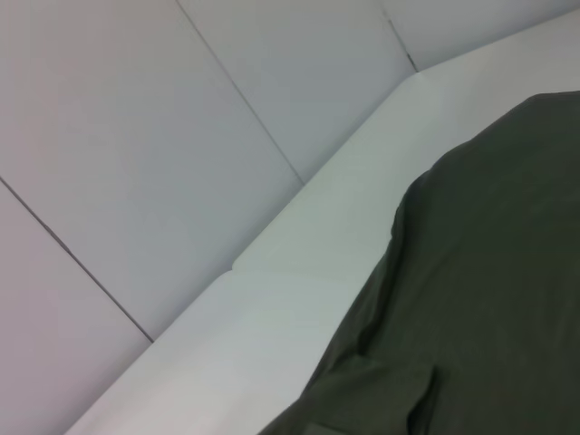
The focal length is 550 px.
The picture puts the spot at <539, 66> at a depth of 782 millimeters.
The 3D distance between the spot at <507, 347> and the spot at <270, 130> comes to 676 millimeters.
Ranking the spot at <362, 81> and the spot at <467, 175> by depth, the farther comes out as the spot at <362, 81>.
